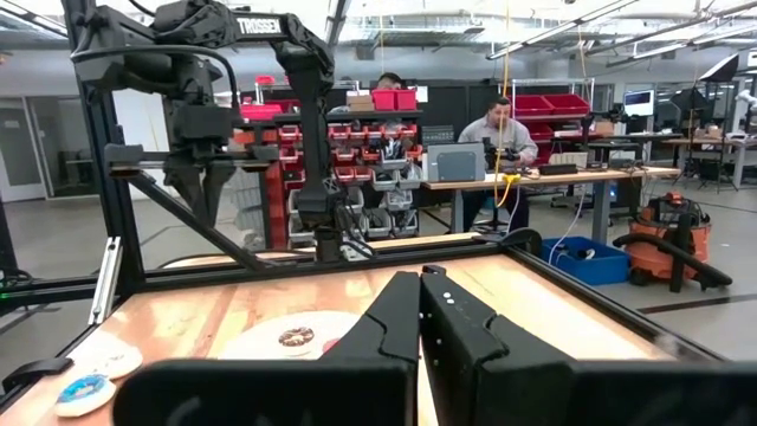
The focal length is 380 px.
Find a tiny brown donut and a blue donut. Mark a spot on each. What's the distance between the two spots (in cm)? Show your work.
Tiny brown donut: at (296, 337), depth ≈ 47.5 cm
Blue donut: at (88, 386), depth ≈ 38.9 cm
Offset across the image ≈ 19.7 cm
Depth offset = 47.5 − 38.9 = 8.6 cm
Distance = √(offset across the image² + depth offset²) = √(19.7² + 8.6²) = 21.5 cm
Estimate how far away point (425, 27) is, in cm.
450.4
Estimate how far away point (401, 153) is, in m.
2.22
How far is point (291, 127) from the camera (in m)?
2.33
